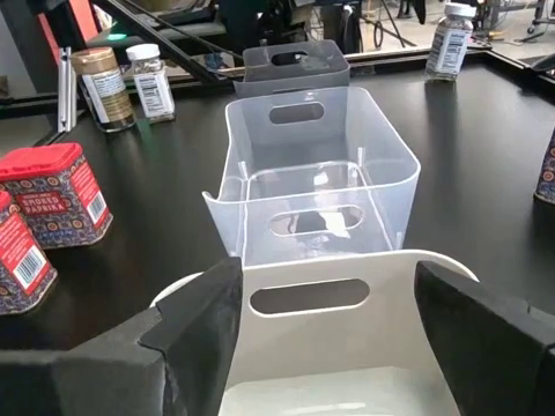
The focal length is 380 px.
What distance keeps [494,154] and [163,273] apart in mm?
363

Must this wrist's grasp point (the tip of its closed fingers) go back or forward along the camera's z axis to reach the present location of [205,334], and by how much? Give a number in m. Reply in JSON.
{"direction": "back", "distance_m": 0.031}

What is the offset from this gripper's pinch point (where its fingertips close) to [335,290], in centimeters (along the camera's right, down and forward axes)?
(2.5, 3.9, 15.8)

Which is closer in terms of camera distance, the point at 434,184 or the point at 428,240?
the point at 428,240

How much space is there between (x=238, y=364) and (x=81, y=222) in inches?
8.41

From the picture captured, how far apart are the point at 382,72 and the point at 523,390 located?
2.419ft

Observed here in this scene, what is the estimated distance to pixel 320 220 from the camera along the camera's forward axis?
235 millimetres

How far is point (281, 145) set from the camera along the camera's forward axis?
41.9cm

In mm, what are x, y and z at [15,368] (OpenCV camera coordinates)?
(-24, 15, 35)

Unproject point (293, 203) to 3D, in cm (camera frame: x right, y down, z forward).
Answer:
(1.0, -0.2, 22.4)

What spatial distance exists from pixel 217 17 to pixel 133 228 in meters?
0.877

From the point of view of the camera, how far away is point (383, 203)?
227 mm

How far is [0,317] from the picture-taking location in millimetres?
294

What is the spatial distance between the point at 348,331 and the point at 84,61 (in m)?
0.579

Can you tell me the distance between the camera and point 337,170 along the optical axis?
1.363 ft

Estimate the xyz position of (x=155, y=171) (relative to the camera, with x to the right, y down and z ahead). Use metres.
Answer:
(-0.150, -0.045, 0.474)

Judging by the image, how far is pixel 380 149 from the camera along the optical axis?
1.078 ft

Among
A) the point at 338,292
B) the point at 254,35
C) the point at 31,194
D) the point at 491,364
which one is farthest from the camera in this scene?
the point at 254,35

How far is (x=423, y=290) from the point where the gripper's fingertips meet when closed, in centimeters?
2.4

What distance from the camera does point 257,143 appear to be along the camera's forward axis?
1.369ft

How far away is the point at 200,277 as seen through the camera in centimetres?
9.1

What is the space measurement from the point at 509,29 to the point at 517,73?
3.914 meters

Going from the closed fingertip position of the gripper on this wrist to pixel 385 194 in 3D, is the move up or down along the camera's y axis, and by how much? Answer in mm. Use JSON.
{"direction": "up", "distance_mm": 28}

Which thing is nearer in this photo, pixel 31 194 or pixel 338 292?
pixel 338 292

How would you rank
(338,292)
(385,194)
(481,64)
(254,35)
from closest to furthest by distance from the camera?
1. (385,194)
2. (338,292)
3. (481,64)
4. (254,35)

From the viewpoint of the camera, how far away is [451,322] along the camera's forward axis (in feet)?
0.278
